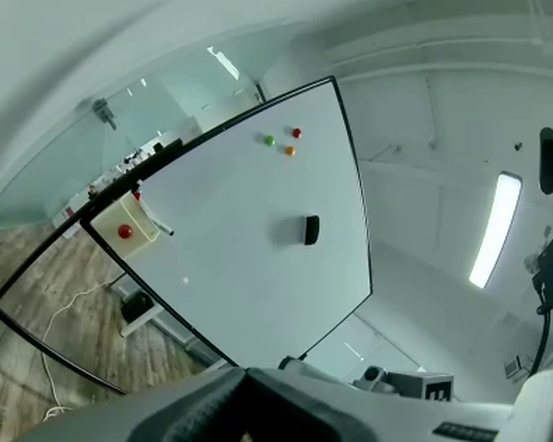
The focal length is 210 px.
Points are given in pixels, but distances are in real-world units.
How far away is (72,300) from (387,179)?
3.922 metres

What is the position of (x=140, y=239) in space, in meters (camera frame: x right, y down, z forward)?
(-0.294, 0.033, 0.402)

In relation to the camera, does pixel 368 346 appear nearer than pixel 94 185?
No

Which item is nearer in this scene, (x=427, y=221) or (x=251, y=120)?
(x=251, y=120)

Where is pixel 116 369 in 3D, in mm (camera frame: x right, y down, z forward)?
(-1103, 1021, 978)

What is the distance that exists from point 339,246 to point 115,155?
1692 mm

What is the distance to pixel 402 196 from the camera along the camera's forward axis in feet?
10.035

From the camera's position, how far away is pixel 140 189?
1.528 feet

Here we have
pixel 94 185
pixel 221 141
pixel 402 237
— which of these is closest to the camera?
pixel 221 141

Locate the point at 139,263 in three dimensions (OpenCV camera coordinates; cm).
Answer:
(-37.6, 10.8, 49.7)

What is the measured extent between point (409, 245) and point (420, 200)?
0.899 metres

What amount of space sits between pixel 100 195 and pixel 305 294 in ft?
2.753

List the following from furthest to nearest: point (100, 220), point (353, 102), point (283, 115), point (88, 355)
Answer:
point (353, 102) → point (88, 355) → point (283, 115) → point (100, 220)

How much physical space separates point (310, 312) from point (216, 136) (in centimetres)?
84.6

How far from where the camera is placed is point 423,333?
109.04 inches

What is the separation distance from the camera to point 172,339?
82.46 inches

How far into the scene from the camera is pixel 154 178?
0.480 metres

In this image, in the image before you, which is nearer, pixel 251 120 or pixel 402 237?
pixel 251 120

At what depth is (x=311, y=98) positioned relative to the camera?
0.672m

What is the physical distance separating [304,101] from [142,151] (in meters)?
1.916

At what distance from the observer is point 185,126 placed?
2214 mm

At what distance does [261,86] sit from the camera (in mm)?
1969

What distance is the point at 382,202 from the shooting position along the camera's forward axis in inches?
133.69
